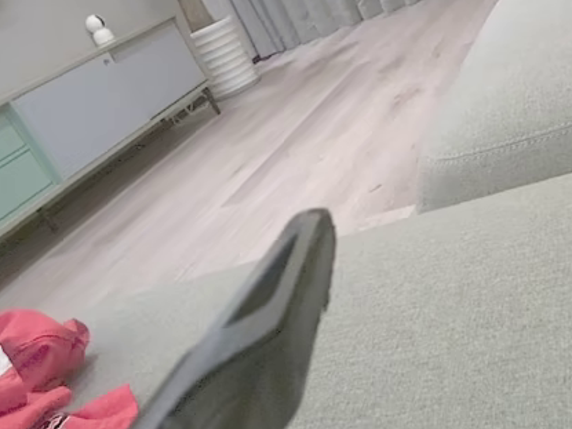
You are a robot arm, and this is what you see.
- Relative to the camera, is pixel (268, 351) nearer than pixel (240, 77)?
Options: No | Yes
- Yes
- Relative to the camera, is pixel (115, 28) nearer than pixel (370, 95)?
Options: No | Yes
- No
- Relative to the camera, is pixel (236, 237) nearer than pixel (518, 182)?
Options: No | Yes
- No
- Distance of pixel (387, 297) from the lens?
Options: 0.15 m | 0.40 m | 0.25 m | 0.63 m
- 0.40 m
